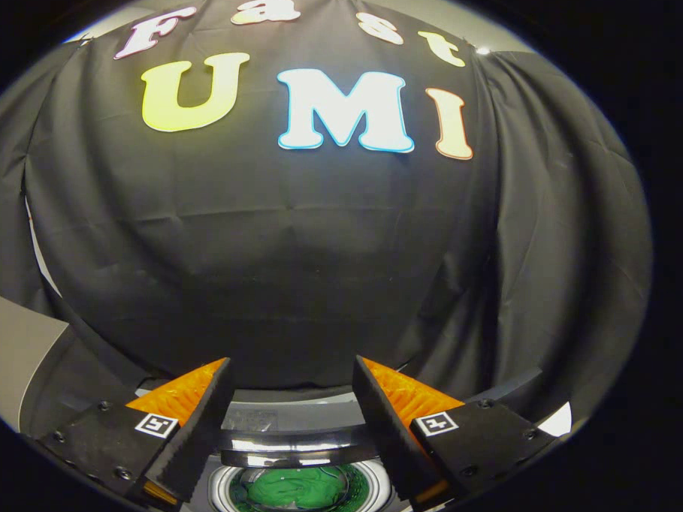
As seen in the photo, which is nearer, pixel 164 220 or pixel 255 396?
pixel 164 220

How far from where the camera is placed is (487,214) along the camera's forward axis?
0.723 meters

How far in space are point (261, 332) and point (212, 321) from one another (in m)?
0.173

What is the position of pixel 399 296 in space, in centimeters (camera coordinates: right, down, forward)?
(20.9, 16.0, 83.3)

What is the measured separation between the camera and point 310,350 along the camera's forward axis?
0.835 meters

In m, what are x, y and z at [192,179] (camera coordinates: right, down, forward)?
(-0.372, -0.236, 0.507)

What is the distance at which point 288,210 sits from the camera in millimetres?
610

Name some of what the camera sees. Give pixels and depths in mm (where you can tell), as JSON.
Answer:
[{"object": "black cloth wall", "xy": [276, 275], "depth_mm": 670}, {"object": "grey panel", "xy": [1, 348]}, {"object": "dark curved handle-like bar", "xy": [291, 458]}, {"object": "top-loading washing machine", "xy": [297, 424], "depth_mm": 238}]

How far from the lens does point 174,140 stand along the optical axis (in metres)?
0.444

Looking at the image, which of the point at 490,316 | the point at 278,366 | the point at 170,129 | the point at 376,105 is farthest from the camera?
the point at 278,366

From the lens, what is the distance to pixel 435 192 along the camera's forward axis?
2.280 ft

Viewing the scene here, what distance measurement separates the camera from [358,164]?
1.970 ft

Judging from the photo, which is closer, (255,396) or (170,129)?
(170,129)

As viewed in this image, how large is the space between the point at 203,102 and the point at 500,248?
0.986 metres

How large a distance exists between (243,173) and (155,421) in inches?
24.27

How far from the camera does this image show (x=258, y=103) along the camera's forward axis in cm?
47.8

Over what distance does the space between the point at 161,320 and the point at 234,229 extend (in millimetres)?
475

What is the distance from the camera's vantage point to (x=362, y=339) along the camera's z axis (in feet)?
2.899
